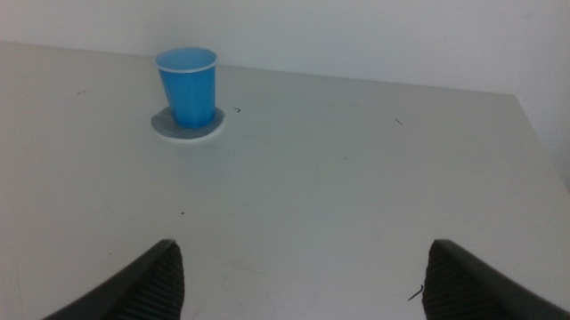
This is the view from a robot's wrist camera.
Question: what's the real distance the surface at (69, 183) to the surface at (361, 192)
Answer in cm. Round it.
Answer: About 29 centimeters apart.

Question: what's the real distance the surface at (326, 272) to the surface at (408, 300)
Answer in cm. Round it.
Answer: About 6 centimeters apart.

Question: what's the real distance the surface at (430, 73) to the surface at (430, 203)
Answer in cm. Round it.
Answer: About 28 centimeters apart.

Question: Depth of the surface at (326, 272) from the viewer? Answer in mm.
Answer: Roughly 318 millimeters from the viewpoint.

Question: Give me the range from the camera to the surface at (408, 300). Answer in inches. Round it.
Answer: Roughly 12 inches from the viewpoint.

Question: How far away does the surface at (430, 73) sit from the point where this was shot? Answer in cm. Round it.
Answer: 60 centimeters from the camera.

